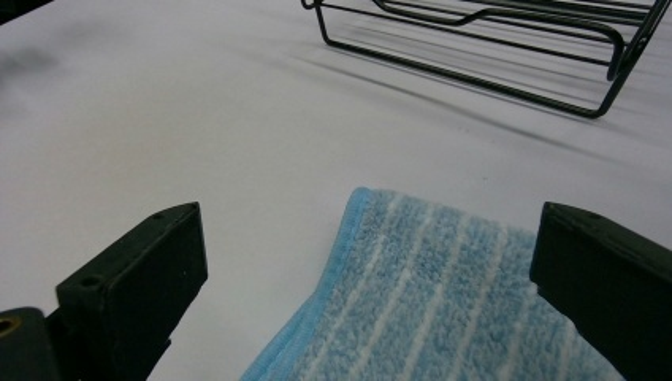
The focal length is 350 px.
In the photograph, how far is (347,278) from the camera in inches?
5.93

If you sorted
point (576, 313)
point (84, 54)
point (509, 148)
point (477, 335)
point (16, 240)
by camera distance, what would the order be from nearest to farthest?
point (576, 313) < point (477, 335) < point (509, 148) < point (16, 240) < point (84, 54)

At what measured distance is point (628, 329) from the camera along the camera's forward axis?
0.066 m

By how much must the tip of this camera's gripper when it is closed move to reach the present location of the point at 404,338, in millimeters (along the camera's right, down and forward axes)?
(18, 50, 18)

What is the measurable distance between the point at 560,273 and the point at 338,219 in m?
0.108

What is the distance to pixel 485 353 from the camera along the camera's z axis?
12.1 centimetres

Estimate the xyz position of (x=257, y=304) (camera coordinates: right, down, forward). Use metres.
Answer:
(-0.035, 0.052, 0.156)

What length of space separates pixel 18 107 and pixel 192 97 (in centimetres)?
18.9

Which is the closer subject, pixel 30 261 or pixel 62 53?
pixel 30 261

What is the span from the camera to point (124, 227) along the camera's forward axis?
0.201 meters

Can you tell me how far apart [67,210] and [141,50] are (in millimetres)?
201

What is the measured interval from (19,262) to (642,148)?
34.1 cm

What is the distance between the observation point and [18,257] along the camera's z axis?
20.1 cm

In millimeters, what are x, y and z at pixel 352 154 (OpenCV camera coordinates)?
(10, -21, 202)

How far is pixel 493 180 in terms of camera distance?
173 mm

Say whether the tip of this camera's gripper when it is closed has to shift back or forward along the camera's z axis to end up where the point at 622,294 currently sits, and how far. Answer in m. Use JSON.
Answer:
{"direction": "back", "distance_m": 0.046}

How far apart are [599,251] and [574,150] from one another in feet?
0.423

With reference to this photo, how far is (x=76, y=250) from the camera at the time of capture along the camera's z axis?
197 millimetres

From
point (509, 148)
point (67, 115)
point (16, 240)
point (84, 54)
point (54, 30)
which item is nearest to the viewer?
point (509, 148)

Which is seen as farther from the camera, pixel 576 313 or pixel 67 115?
pixel 67 115

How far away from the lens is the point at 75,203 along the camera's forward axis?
0.222 meters

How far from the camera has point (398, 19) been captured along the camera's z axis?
28.4 centimetres

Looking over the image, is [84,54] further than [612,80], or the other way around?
[84,54]

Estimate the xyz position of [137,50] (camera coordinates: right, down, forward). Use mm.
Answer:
(-202, -143, 348)

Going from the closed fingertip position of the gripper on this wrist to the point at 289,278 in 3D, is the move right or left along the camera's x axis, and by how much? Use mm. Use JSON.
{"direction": "left", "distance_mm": 30}

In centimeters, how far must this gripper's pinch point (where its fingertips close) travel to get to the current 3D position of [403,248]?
4.8

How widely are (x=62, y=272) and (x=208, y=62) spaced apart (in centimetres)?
19.8
